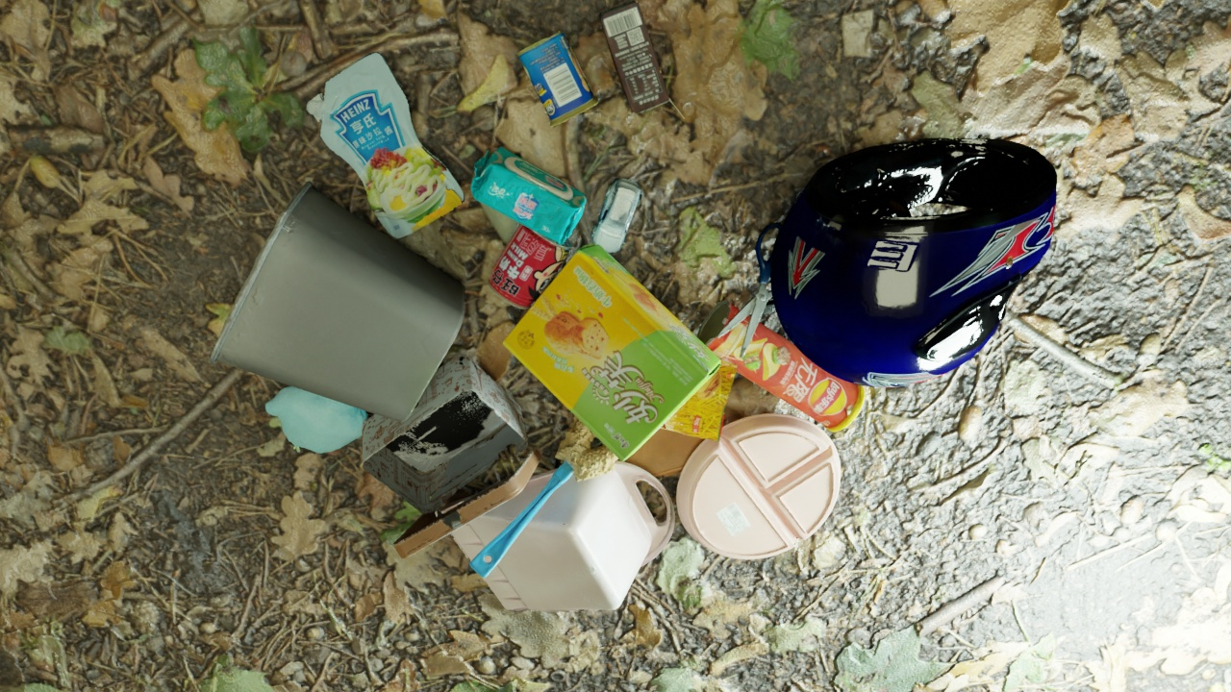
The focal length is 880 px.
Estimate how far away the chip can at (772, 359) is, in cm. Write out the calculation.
Edges: (705, 320), (857, 416)
Actual span across the line of sight ~ 22.5 cm
Apparent span = sqrt((857 - 705)**2 + (416 - 320)**2) = 180 px
Depth = focal length * actual span / apparent span = 880 * 22.5 / 180 = 110.0 cm
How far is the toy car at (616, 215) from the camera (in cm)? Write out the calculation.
Edges: (631, 180), (603, 249)
Actual span across the line of sight ~ 8.9 cm
Apparent span = sqrt((631 - 603)**2 + (249 - 180)**2) = 74 px
Depth = focal length * actual span / apparent span = 880 * 8.9 / 74 = 105.8 cm
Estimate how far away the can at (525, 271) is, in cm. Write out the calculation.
Edges: (546, 238), (508, 300)
Actual span across the line of sight ~ 8.6 cm
Apparent span = sqrt((546 - 508)**2 + (300 - 238)**2) = 73 px
Depth = focal length * actual span / apparent span = 880 * 8.6 / 73 = 103.7 cm
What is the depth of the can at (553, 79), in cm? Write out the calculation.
Edges: (538, 41), (575, 115)
Actual span across the line of sight ~ 8.9 cm
Apparent span = sqrt((575 - 538)**2 + (115 - 41)**2) = 83 px
Depth = focal length * actual span / apparent span = 880 * 8.9 / 83 = 94.4 cm
